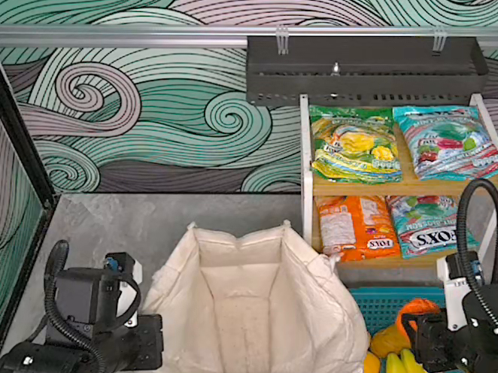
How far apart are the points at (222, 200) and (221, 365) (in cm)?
42.5
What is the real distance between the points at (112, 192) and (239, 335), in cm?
49.9
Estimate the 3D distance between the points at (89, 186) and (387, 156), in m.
0.766
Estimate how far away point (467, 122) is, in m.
0.824
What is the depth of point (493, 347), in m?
0.558
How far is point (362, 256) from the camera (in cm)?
91.3
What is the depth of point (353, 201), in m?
0.954
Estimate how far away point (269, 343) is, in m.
0.987
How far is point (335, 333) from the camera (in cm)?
83.2
